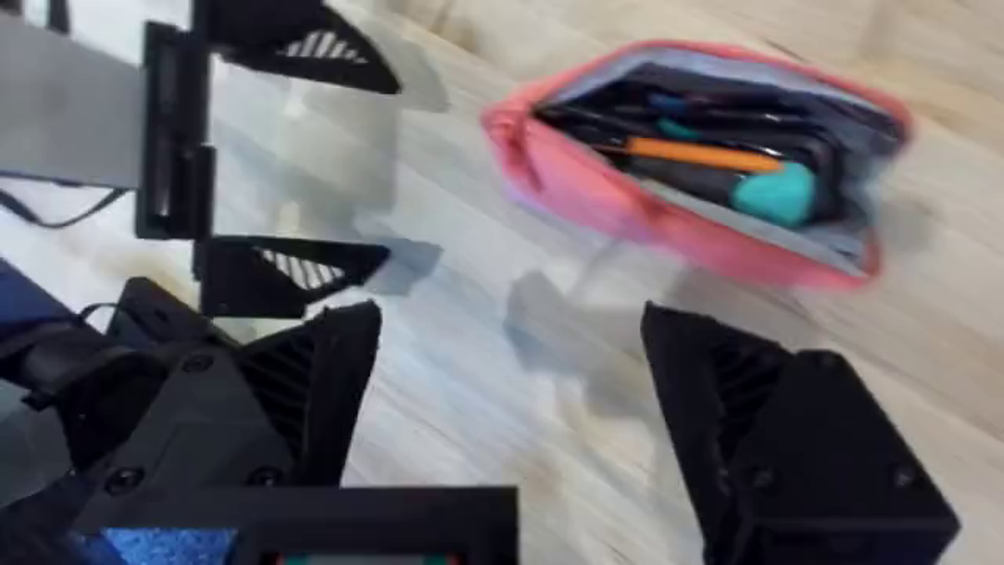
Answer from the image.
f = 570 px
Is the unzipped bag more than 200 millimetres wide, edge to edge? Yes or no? No
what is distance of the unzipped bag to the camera ~302 millimetres
